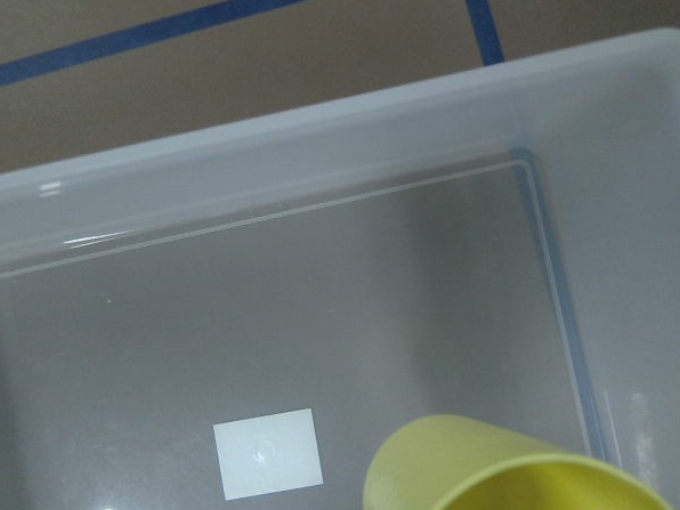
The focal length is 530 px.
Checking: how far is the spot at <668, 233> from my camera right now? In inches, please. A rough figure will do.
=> about 7 in
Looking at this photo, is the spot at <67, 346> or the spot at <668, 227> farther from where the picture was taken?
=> the spot at <67, 346>
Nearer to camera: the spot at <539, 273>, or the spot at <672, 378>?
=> the spot at <672, 378>
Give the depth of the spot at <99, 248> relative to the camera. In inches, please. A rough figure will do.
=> about 9 in
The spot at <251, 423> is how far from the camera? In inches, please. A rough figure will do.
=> about 9 in
